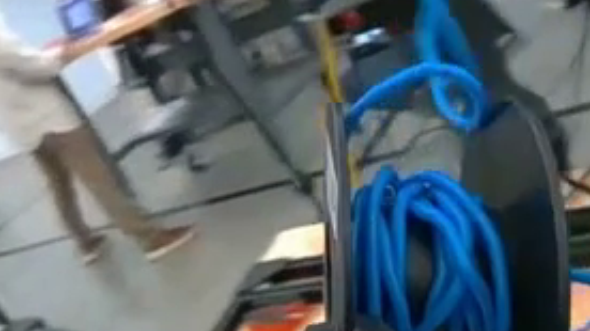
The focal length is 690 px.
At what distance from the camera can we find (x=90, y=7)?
338.8 centimetres

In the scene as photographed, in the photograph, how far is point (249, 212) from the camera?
10.362ft

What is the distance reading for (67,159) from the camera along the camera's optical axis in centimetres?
318.0

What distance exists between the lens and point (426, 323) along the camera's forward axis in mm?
125

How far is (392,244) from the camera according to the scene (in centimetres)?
12.7

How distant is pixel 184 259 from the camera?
306.1 cm

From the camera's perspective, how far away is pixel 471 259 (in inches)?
5.04

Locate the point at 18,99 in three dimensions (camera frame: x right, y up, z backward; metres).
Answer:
(-1.190, 0.280, -2.991)

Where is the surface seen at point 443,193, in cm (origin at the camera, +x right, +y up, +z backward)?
(2.9, -0.6, -13.5)

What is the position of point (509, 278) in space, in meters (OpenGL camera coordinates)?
(0.040, -0.021, -0.128)

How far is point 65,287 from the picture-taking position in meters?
3.410

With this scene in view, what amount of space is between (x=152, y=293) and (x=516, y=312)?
114.17 inches

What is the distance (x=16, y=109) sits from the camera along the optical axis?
300.1 centimetres
